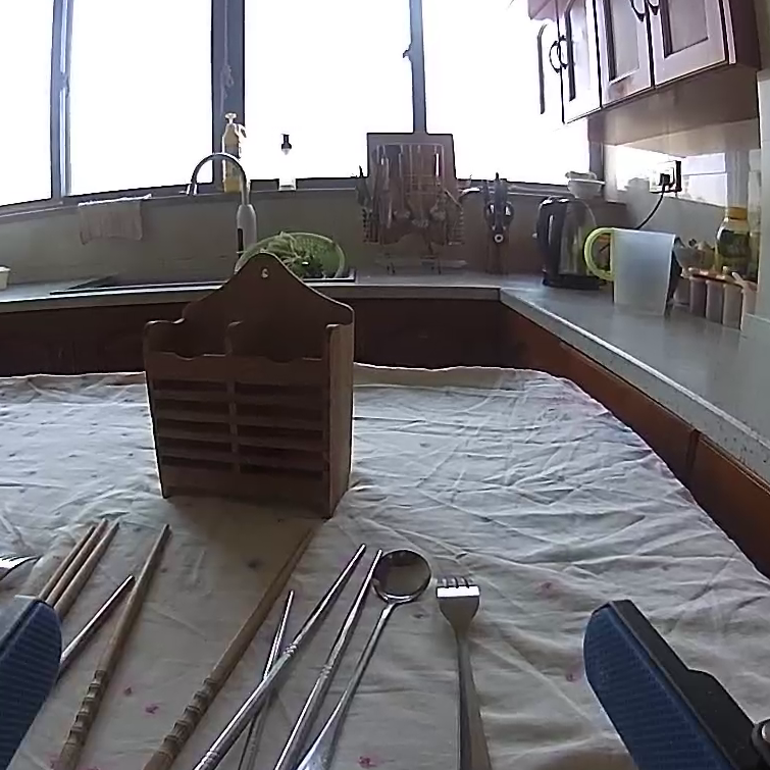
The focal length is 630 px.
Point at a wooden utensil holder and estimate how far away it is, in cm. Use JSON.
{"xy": [252, 371], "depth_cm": 44.1}
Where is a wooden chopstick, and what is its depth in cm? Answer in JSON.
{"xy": [64, 767], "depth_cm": 22.1}
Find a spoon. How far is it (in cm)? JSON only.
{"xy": [399, 574], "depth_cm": 36.0}
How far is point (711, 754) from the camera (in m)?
0.06
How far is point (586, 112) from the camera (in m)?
1.41
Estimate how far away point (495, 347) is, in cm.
145.6
